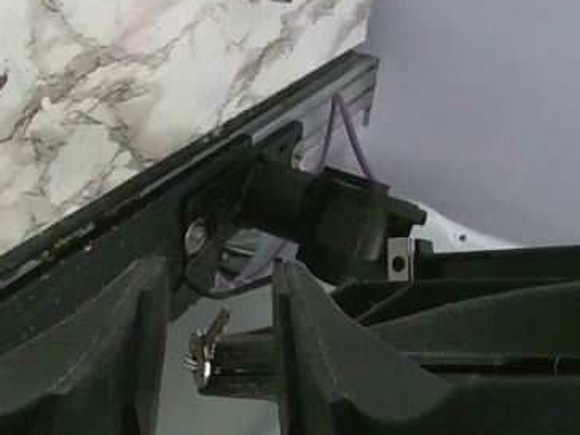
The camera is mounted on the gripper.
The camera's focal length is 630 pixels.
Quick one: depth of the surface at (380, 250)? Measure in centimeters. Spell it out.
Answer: forty-eight centimetres
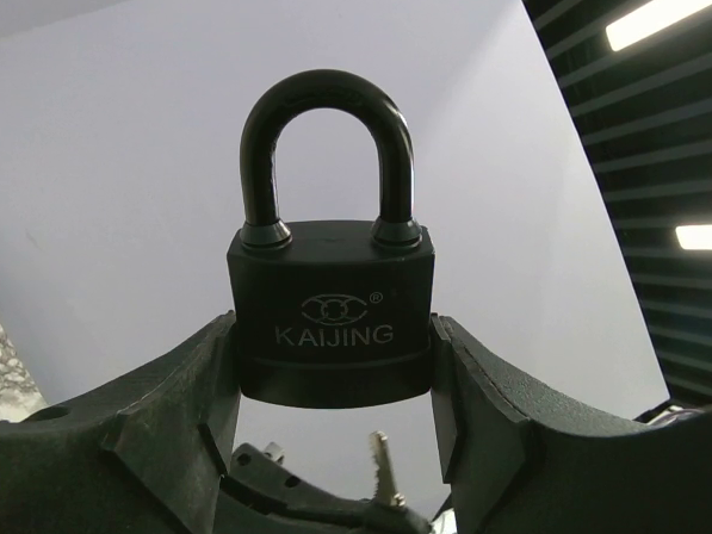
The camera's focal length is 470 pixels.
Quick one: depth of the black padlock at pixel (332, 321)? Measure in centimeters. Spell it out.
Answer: twelve centimetres
